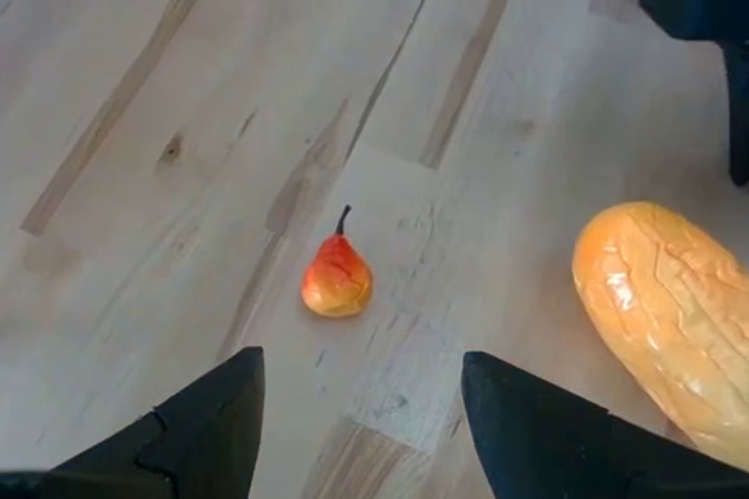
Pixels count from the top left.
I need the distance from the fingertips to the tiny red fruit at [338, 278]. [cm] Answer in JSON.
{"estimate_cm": 10}

